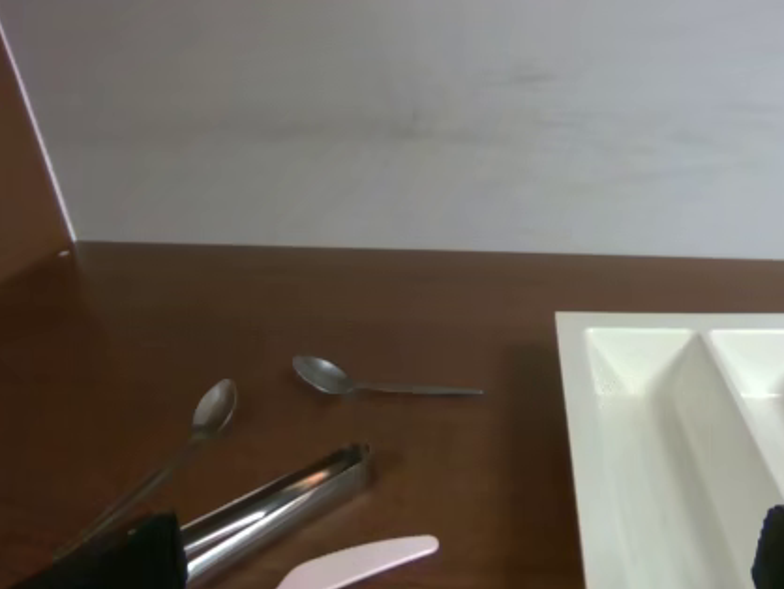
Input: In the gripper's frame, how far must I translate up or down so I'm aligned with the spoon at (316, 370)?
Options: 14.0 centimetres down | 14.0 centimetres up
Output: 14.0 centimetres down
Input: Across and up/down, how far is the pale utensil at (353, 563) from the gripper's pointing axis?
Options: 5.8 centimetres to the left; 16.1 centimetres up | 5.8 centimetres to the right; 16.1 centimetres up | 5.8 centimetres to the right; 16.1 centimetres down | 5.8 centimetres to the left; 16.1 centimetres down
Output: 5.8 centimetres to the left; 16.1 centimetres down
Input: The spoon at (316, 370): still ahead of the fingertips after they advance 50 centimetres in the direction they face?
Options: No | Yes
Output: No
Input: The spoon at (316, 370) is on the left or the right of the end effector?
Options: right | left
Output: left
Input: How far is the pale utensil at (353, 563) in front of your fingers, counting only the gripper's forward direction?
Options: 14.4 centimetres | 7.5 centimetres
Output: 14.4 centimetres
